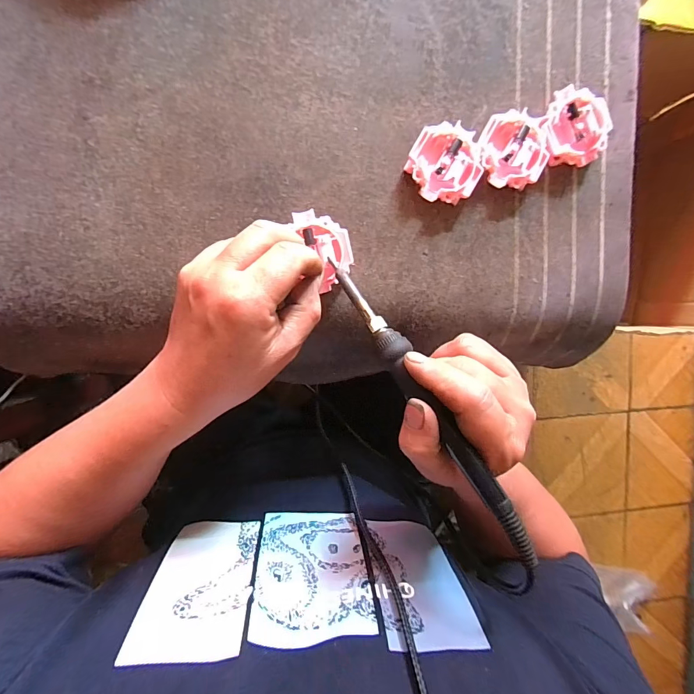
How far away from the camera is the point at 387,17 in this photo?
0.27 meters

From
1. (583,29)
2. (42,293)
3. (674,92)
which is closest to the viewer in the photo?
(42,293)

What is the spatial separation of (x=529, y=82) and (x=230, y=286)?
10.83 inches

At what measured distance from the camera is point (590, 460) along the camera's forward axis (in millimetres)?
1108

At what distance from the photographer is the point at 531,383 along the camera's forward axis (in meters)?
1.06

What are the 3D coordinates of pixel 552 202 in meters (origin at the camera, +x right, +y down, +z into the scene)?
(0.162, -0.114, 0.303)

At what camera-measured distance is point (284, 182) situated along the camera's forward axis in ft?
0.89

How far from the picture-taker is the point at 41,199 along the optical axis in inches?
9.84

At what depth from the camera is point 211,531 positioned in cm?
30.9

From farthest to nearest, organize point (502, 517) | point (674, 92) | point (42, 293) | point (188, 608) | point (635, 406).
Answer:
point (635, 406)
point (674, 92)
point (42, 293)
point (188, 608)
point (502, 517)

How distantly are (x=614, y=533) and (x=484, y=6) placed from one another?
4.492 ft

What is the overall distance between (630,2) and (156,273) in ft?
1.36

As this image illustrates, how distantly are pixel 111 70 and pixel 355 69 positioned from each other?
162 millimetres

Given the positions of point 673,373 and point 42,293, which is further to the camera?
point 673,373

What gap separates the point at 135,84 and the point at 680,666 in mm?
1970

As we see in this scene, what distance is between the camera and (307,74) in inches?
10.48

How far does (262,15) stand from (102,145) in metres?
0.14

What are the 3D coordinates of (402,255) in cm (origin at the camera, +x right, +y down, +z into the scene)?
(4.2, -6.9, 28.7)

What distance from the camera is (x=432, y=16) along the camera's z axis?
0.28m

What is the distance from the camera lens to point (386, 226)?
28.4 cm

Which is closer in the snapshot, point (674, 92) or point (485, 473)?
point (485, 473)

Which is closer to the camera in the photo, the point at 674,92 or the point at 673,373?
the point at 674,92

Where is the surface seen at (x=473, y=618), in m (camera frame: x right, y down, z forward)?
(0.079, 0.170, 0.240)
